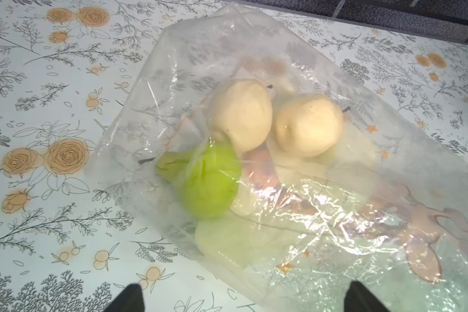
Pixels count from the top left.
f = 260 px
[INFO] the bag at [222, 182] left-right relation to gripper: Left
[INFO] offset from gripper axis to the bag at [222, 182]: Left: 0.016 meters, down: 0.040 meters
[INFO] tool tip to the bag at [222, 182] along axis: 0.126 meters
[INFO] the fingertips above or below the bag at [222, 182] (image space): Below
